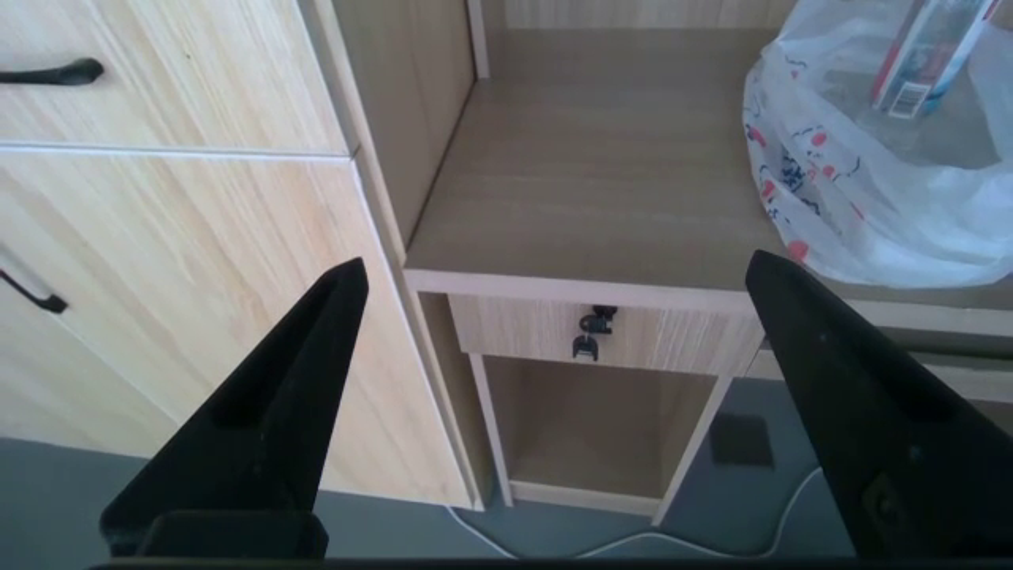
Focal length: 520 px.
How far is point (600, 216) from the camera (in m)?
0.467
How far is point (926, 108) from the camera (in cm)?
45.2
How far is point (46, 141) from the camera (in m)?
0.380
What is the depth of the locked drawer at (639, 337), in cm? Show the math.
Physical size ≈ 28.1 cm
Edges: (456, 323), (757, 346)
Size in the image = √((757 − 456)² + (346 − 323)²) = 302 px
Distance from the camera = focal length × physical size / size in the image = 520 × 28.1 / 302 = 48.4 cm
